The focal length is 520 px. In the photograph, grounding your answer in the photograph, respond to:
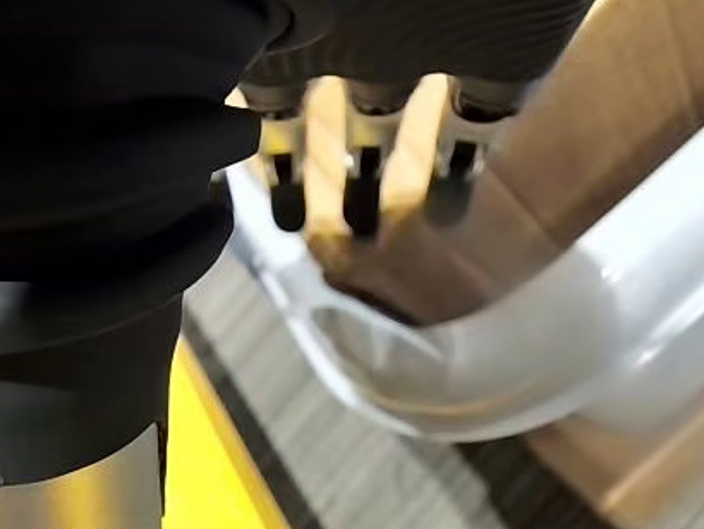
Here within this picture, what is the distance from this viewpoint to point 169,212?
6.7 cm

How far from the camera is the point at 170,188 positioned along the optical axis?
0.064 metres

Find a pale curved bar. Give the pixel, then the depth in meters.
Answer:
[593, 308], 0.141 meters

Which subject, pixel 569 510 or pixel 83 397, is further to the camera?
pixel 569 510

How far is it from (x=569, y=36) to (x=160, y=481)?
129 millimetres

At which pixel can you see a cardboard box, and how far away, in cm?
(696, 48), 17.4 cm

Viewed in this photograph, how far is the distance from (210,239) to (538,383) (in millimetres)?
103

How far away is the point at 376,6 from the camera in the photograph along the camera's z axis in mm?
92

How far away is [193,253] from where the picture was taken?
0.236 feet

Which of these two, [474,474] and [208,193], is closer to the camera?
[208,193]

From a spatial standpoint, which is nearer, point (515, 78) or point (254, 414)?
point (515, 78)

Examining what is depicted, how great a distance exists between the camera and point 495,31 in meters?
0.099

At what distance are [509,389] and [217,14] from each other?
119mm

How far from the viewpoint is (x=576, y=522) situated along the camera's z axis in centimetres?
52.1

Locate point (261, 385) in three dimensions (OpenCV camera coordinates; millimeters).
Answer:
(-133, 183, 768)

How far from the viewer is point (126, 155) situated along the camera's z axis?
0.185 ft

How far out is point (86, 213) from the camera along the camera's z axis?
0.057m

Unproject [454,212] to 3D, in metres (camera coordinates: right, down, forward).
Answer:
(0.033, -0.016, 0.168)
